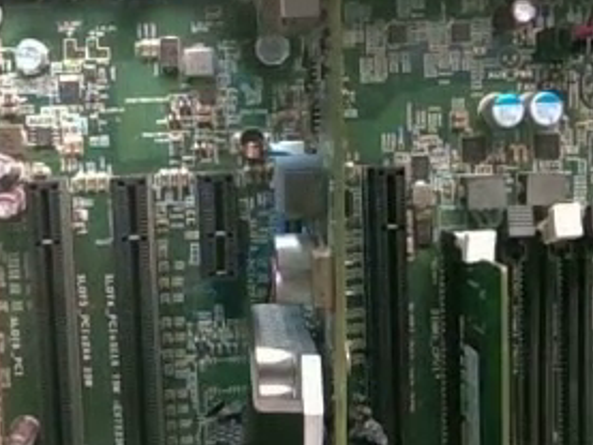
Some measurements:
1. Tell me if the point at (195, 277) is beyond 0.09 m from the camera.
Yep.
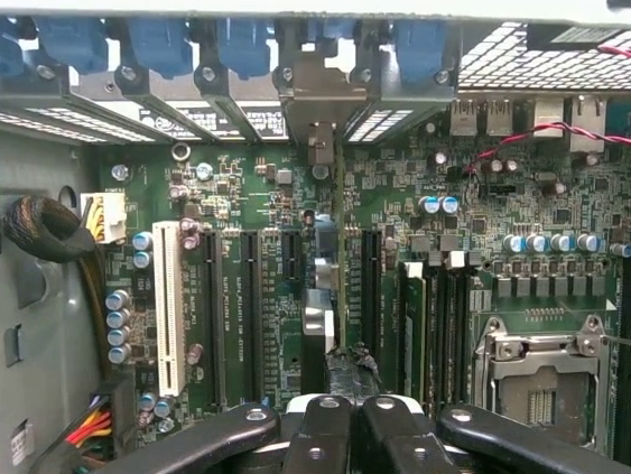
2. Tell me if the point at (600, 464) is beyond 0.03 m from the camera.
Yep.
